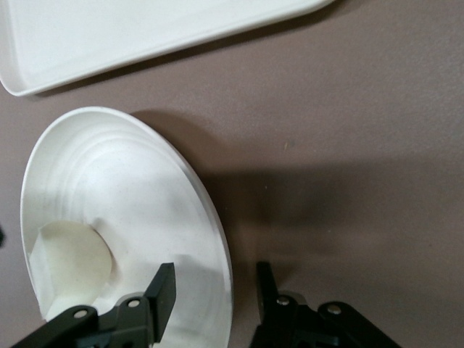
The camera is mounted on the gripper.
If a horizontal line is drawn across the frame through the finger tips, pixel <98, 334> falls below it.
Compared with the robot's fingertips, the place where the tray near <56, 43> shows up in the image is higher.
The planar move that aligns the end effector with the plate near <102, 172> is 82 mm to the left and 57 mm up.
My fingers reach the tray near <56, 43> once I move 123 mm to the left, 154 mm up and 67 mm forward.
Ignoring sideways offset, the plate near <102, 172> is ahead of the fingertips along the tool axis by 43 mm.
